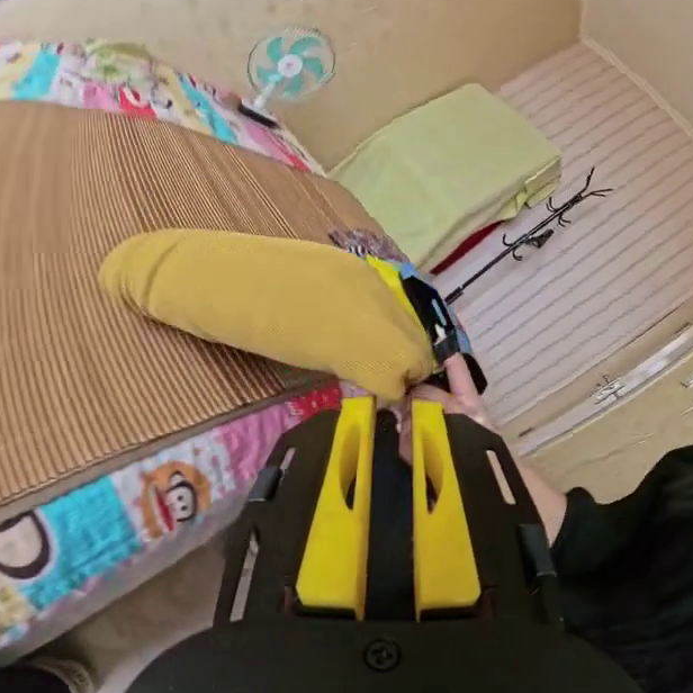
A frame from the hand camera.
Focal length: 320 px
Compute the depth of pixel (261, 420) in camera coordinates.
35.8 centimetres.
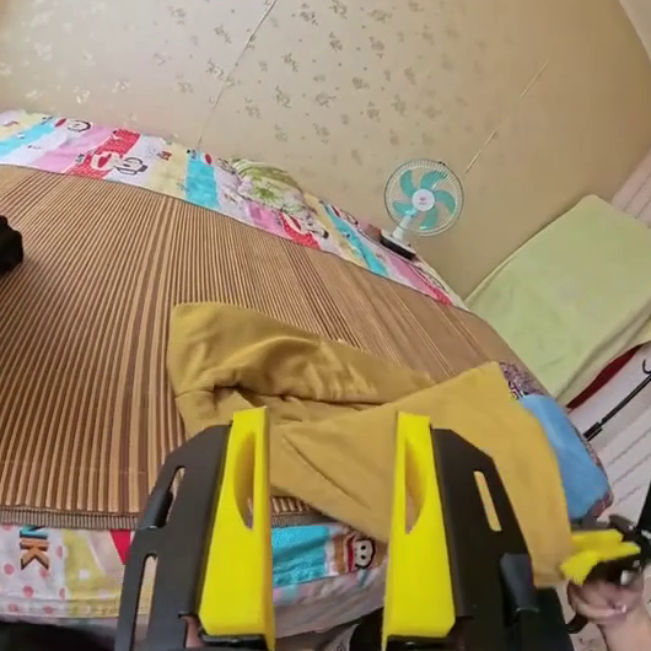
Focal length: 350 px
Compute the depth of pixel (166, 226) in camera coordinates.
71.8 centimetres.
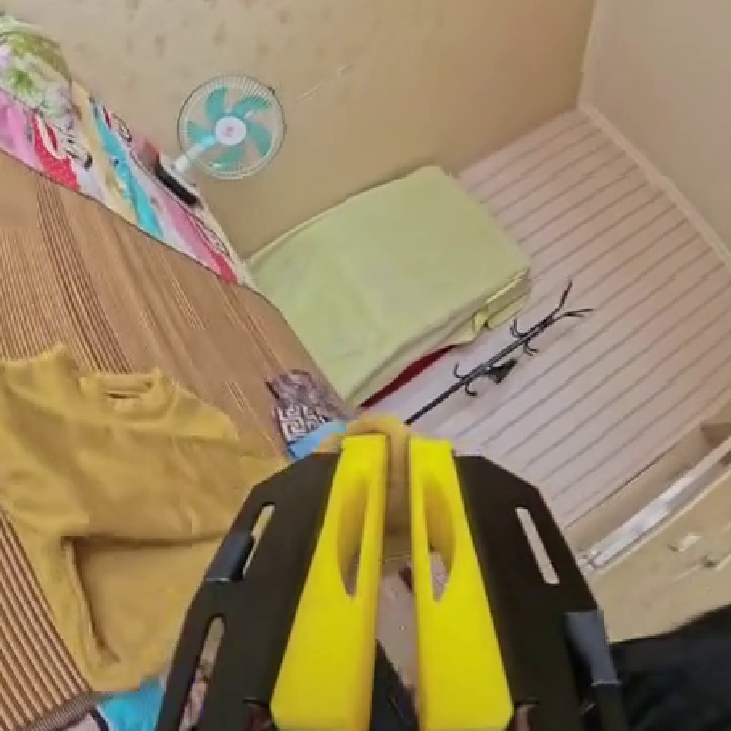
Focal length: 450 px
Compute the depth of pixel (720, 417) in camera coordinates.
223.3 centimetres.
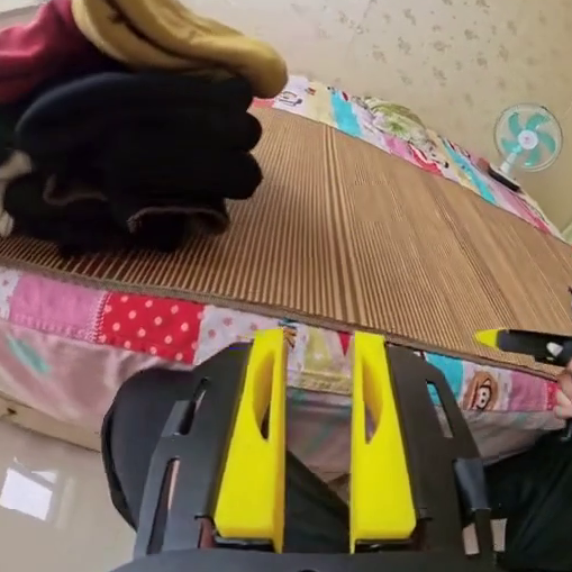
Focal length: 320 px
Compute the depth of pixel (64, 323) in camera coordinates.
31.5 centimetres.
